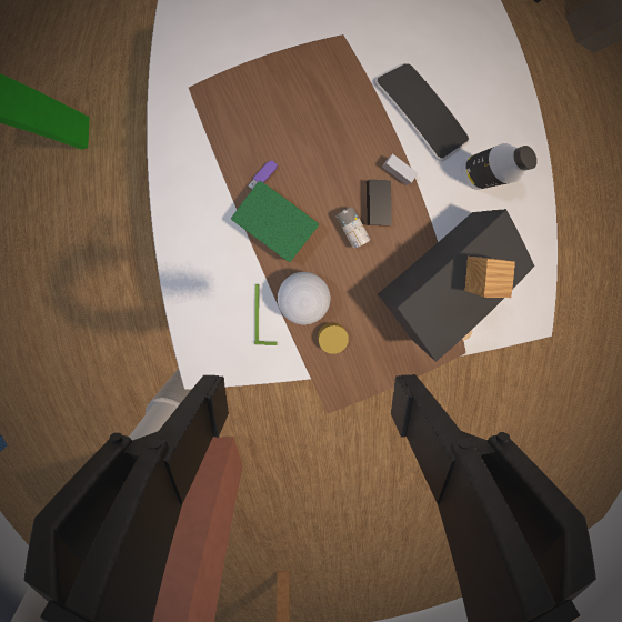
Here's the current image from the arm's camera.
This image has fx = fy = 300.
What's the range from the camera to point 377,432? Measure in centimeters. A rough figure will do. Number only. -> 144
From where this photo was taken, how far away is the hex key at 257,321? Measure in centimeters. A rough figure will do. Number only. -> 41
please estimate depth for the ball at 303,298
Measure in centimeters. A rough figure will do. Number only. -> 34
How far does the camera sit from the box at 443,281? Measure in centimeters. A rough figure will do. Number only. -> 32
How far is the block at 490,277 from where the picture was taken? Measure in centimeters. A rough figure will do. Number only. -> 28
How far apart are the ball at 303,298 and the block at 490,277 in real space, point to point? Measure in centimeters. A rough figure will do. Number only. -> 21
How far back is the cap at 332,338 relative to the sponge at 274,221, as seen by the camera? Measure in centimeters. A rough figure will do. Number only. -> 6
